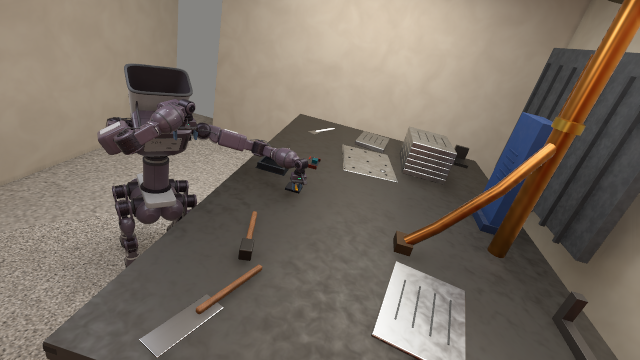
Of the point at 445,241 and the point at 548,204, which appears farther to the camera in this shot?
the point at 548,204

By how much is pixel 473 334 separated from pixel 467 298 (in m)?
0.223

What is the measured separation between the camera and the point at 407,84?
14.005 ft

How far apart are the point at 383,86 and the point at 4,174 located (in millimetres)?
4068

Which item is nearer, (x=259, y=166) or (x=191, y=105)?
(x=191, y=105)

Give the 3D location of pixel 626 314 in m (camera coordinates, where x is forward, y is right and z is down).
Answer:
(2.185, 2.046, 0.898)

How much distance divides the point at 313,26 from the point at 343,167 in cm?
242.2

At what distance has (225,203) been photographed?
6.067 feet

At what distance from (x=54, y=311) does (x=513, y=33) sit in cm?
496.6

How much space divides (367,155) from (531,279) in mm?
1643

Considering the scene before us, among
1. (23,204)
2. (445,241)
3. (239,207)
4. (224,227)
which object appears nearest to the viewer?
(224,227)

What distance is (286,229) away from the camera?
175.6cm

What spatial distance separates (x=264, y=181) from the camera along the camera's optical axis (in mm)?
2185

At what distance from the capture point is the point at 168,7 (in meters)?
4.336

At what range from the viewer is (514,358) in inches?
51.74

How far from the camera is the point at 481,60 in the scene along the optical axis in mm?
4005

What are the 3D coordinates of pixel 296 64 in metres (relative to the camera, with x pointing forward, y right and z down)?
(4.427, -0.318, -1.562)

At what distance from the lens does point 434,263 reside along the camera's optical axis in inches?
69.92

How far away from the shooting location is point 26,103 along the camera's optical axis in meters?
2.879

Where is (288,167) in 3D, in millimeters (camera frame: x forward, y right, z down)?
(2089, -201, -80)

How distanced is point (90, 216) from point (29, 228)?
1.282ft

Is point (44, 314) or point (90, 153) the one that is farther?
point (90, 153)

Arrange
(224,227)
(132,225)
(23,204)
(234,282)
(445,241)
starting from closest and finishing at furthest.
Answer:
(234,282) → (224,227) → (445,241) → (132,225) → (23,204)
